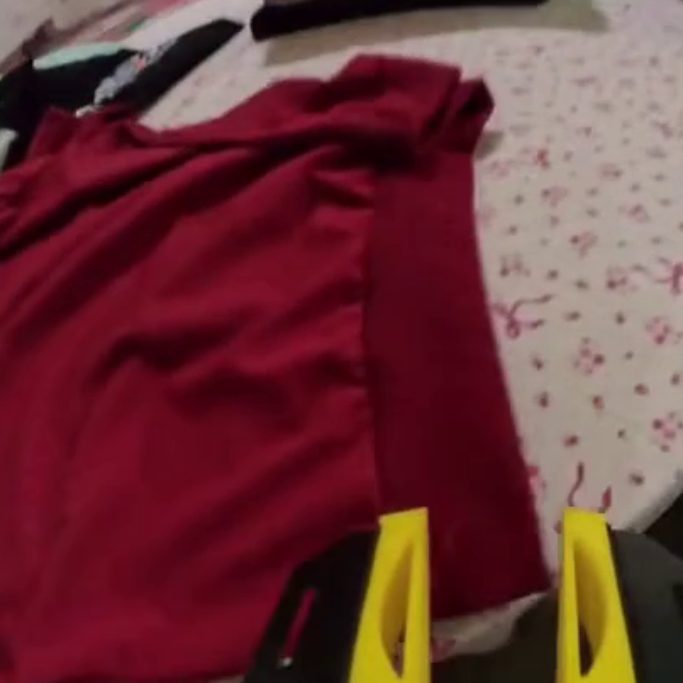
Question: Which sits in front relative to the camera, the spot at pixel column 107, row 595 or the spot at pixel column 260, row 310?
Answer: the spot at pixel column 107, row 595

Question: Which sits in front relative to the camera, the spot at pixel column 663, row 422 or the spot at pixel column 211, row 333?
Answer: the spot at pixel column 663, row 422

Question: Which sits in front relative to the camera, the spot at pixel column 363, row 505 or the spot at pixel column 317, row 410?
Answer: the spot at pixel column 363, row 505

Question: For this image, determine the depth of the spot at pixel column 616, row 366. Use cm. No need to be exact.
Answer: 20 centimetres

